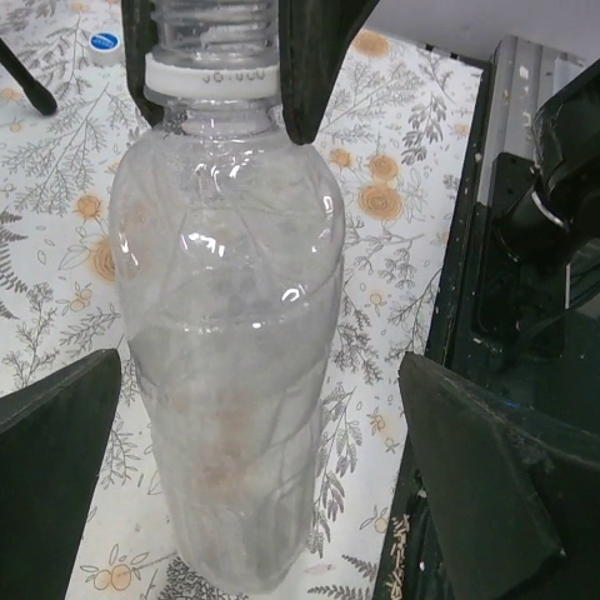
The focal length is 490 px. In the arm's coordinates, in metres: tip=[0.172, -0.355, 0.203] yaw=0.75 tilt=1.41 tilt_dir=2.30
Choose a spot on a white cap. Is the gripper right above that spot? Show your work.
White cap: pixel (106, 53)
Going straight down, the gripper lands at: (260, 363)
Offset right in the picture ~ -0.129 m
Offset up in the picture ~ 0.366 m
Picture right, in the arm's axes = (cos(yaw), sin(yaw)) = (cos(0.75), sin(0.75)) = (0.732, 0.682)
Picture up, in the arm's axes = (-sin(yaw), cos(yaw)) = (-0.682, 0.732)
Move = offset right * picture right + offset up * picture up = -0.129 * (0.732, 0.682) + 0.366 * (-0.682, 0.732) = (-0.344, 0.180) m
New position = tip + move = (0.172, -0.355) + (-0.344, 0.180) = (-0.172, -0.175) m
Distance to move = sqrt((-0.344)**2 + 0.180**2) = 0.388 m
Lined up (within 0.02 m)? 0.388 >= 0.02, so no
